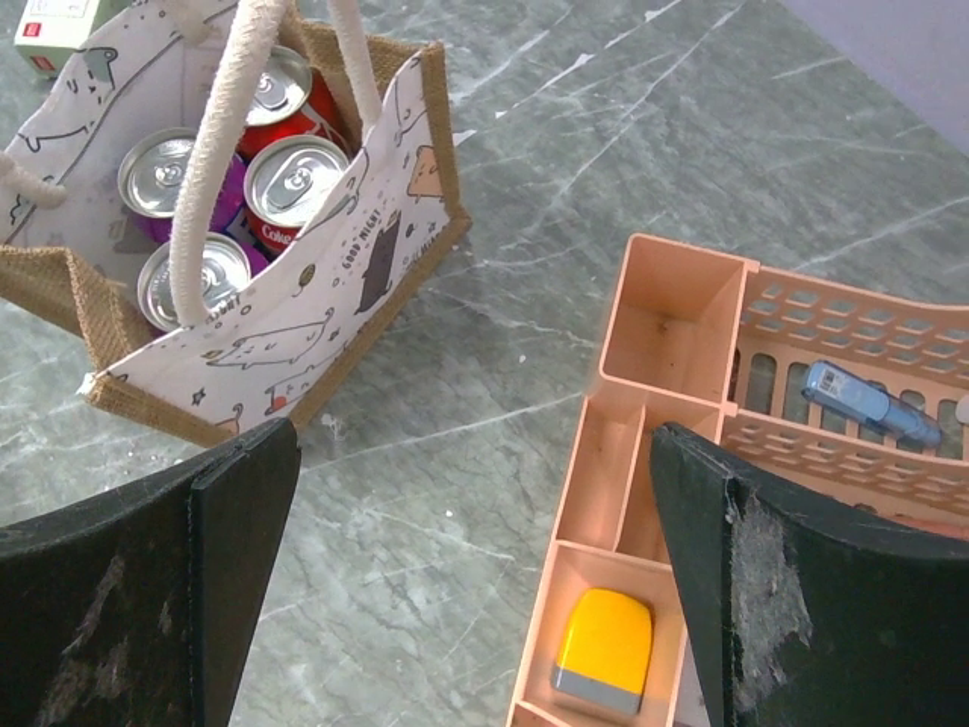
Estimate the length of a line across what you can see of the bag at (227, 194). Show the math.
True span ≈ 16.5 cm
Edges: (91, 360), (363, 30)
Span in the image = sqrt((363 - 91)^2 + (360 - 30)^2) = 428 px
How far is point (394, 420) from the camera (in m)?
0.38
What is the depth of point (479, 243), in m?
0.42
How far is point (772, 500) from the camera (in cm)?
9.3
